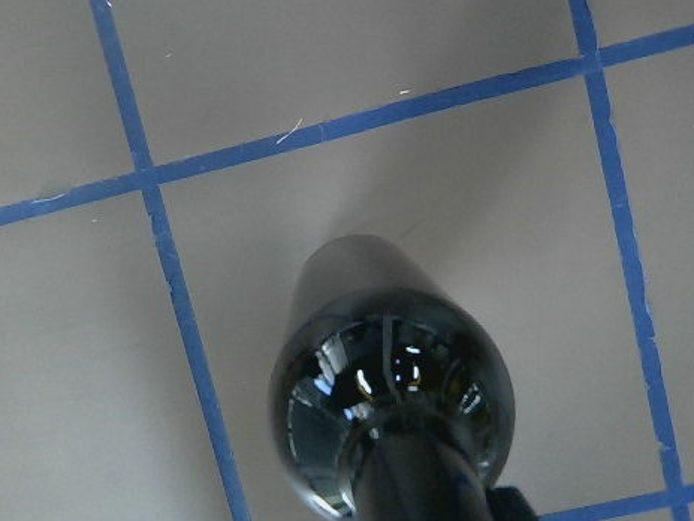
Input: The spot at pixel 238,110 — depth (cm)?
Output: approx. 37.0 cm
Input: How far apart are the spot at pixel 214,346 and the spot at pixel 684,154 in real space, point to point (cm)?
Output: approx. 27.1 cm
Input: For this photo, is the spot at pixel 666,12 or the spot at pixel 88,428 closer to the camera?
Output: the spot at pixel 666,12
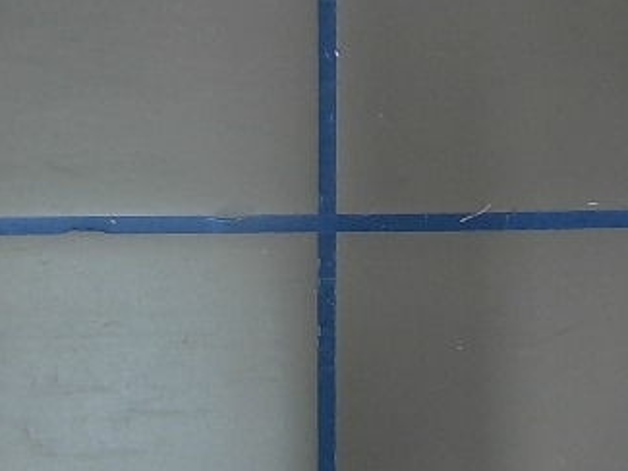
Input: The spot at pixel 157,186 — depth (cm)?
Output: approx. 48.7 cm
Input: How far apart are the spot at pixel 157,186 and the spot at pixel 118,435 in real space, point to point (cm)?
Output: approx. 14.2 cm
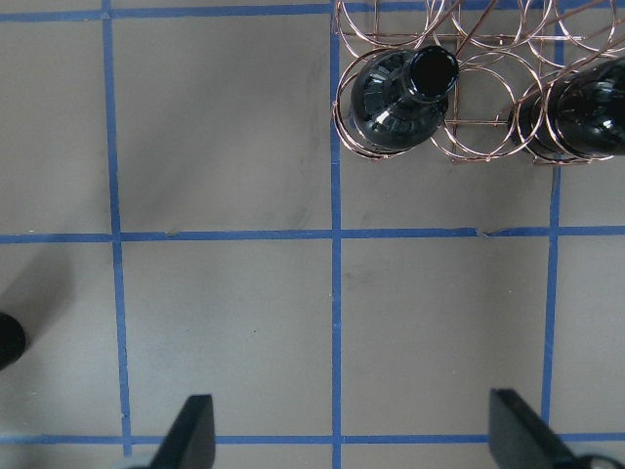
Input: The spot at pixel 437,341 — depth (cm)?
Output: approx. 50.7 cm
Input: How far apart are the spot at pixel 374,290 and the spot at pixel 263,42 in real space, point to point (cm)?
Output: approx. 29.3 cm
